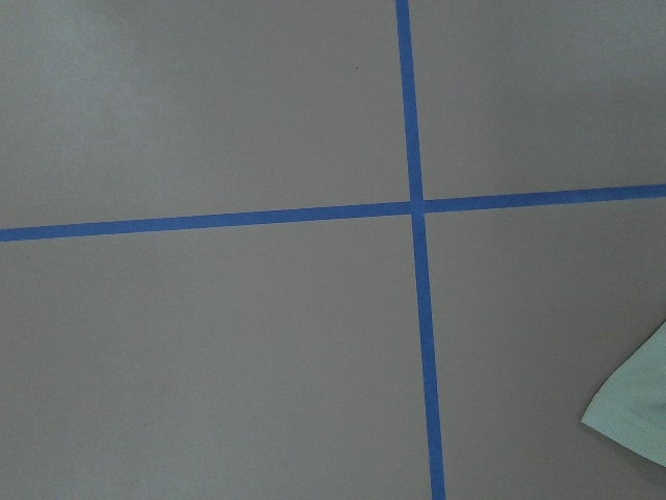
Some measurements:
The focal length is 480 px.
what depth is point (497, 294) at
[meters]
0.361 m

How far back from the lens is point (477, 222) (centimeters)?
36.5 cm

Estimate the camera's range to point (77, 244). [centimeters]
38.2 cm

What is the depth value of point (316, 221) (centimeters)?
37.2 cm

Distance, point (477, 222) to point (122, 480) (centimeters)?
33.3 cm

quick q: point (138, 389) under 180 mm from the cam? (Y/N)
N

